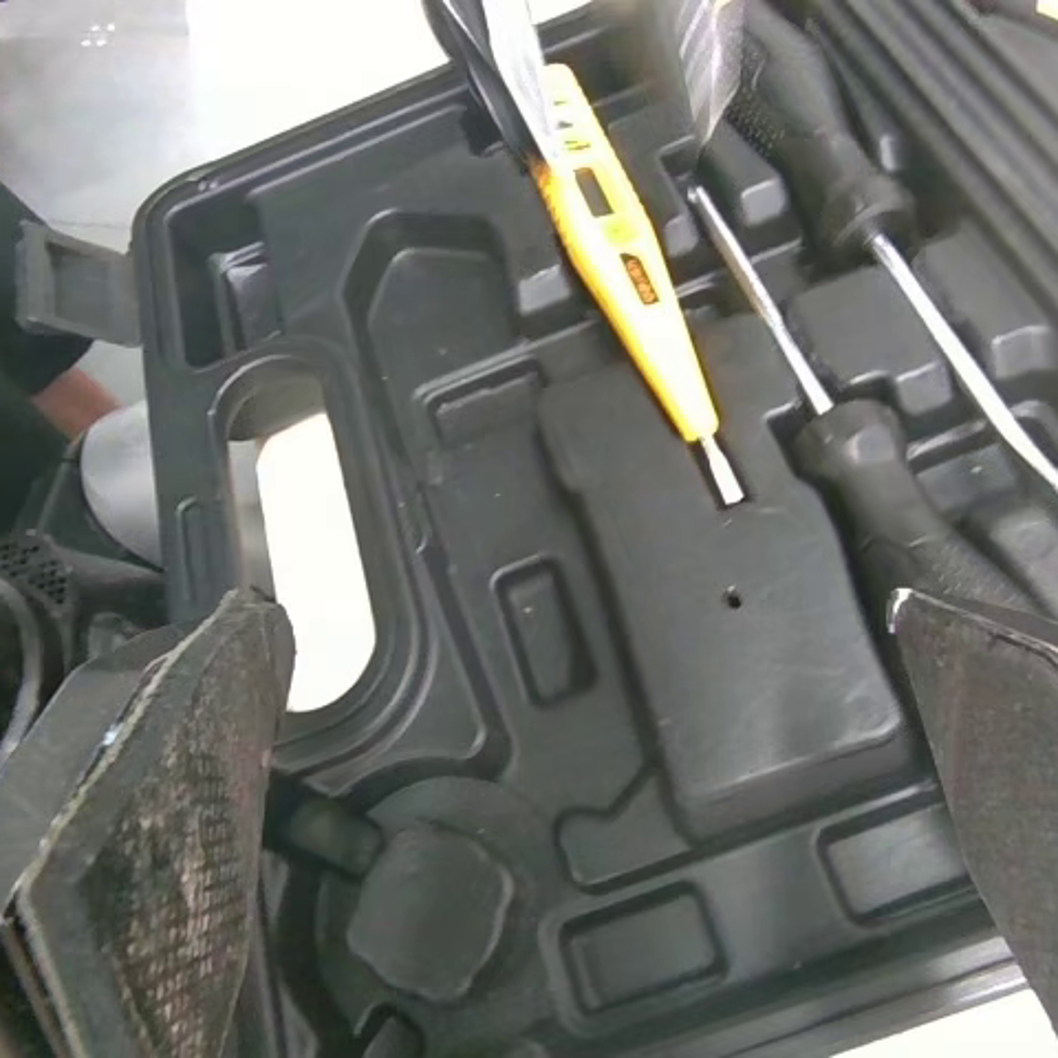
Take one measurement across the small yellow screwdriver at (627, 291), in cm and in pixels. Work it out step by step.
Real span ≈ 1.5 cm
Edge pixels: (601, 304), (666, 273)
Apparent span = sqrt((666 - 601)^2 + (304 - 273)^2) = 72 px
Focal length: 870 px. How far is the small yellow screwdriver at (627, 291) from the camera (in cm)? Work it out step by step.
Distance from the camera = focal length * real span / apparent span = 870 * 1.5 / 72 = 18.1 cm
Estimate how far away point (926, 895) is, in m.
0.137
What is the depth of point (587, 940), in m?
0.145
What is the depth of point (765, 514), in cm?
16.3
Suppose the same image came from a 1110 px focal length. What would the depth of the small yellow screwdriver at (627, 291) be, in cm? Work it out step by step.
Distance from the camera = focal length * real span / apparent span = 1110 * 1.5 / 72 = 23.1 cm
